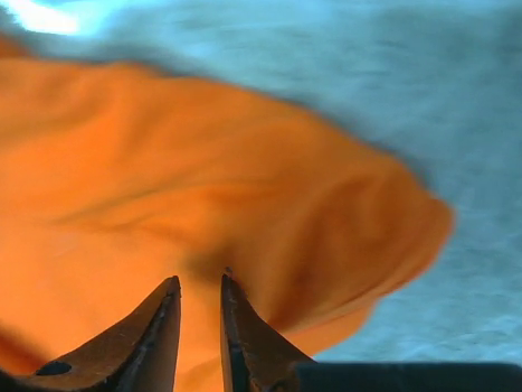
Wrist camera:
Query: The orange cloth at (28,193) — how far ahead of the fingertips along the approach axis? Report lengths in millimetres.
Result: 24 millimeters.
Query: Does the ray from the fingers go within 30 millimeters of the orange cloth? (yes/no)
Result: No.
